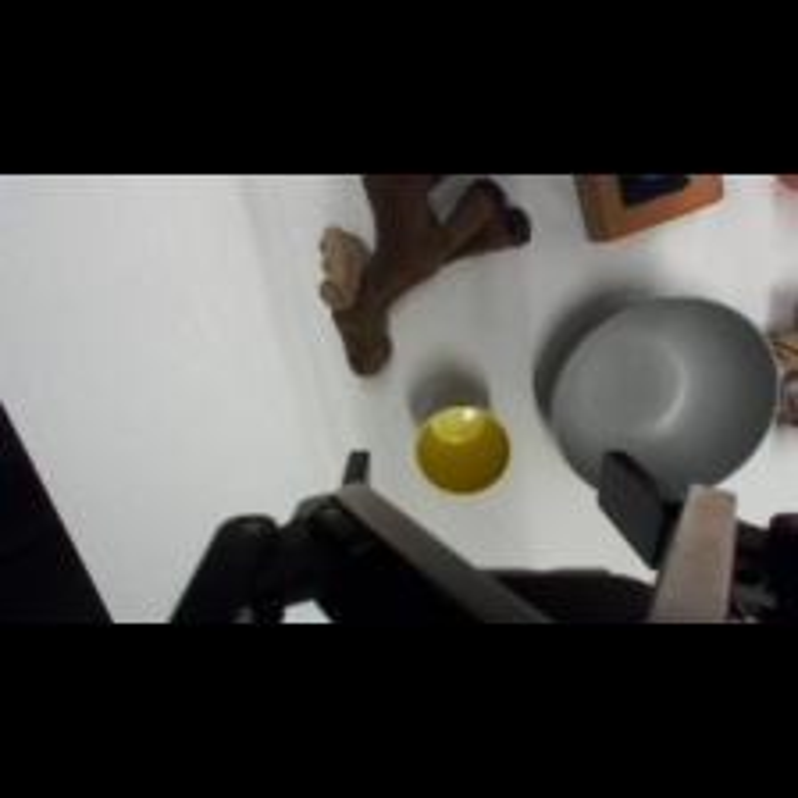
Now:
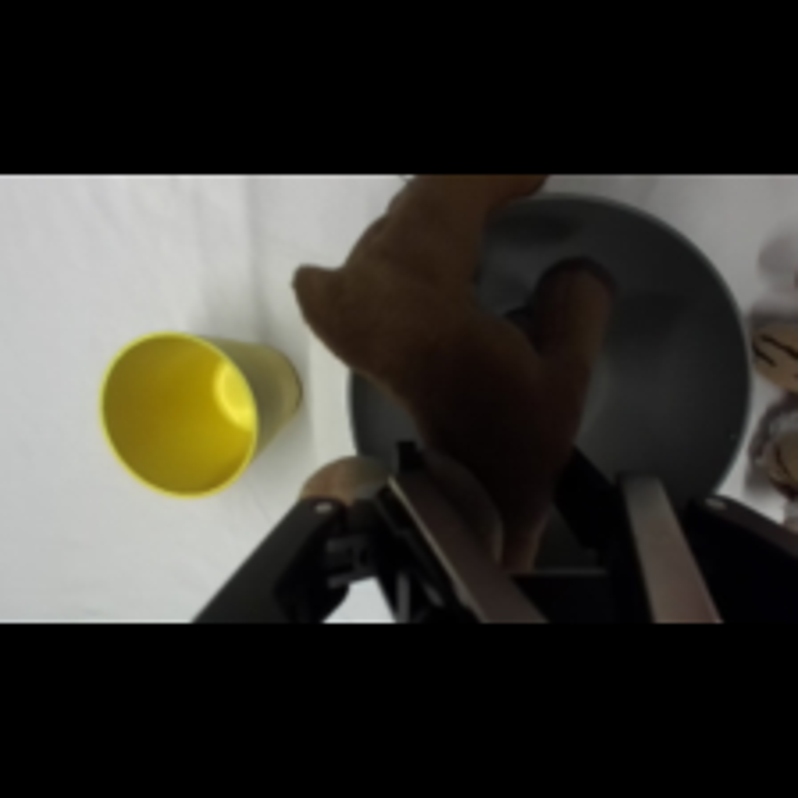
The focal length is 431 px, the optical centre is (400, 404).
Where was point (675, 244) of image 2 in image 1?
[726, 311]
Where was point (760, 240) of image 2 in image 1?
[766, 282]
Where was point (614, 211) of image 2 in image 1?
[692, 300]
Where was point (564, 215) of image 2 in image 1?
[662, 303]
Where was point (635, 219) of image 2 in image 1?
[704, 302]
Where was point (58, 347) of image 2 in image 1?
[314, 413]
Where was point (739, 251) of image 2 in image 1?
[754, 290]
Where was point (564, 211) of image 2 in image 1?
[663, 301]
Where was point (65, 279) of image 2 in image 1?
[316, 369]
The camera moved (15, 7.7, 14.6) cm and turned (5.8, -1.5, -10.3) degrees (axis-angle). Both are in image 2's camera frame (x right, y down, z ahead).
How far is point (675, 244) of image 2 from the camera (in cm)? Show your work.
Match in image 1: (726, 311)
Lens distortion: small
Corrected for the turn = (726, 311) rotated by (-5.8, 1.5, 10.3) degrees = (748, 415)
Disparity in y = 415 - 244 = 171 px
Pixels from centre = 415 - 404 = 11 px
Depth = (focal length * move down - pixels from centre * move ahead) / disparity = (431 * 7.7 - 11 * 14.6) / 171 = (3318.7 - 160.6) / 171 = 3158.1 / 171 = 18.5 cm
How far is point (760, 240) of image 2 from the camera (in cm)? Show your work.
Match in image 1: (766, 282)
Lens distortion: small
Corrected for the turn = (766, 282) rotated by (-5.8, 1.5, 10.3) degrees = (792, 394)
Disparity in y = 394 - 240 = 154 px
Pixels from centre = 394 - 404 = -10 px
Depth = (focal length * move down - pixels from centre * move ahead) / disparity = (431 * 7.7 - (-10) * 14.6) / 154 = (3318.7 - (-146)) / 154 = 3464.7 / 154 = 22.5 cm
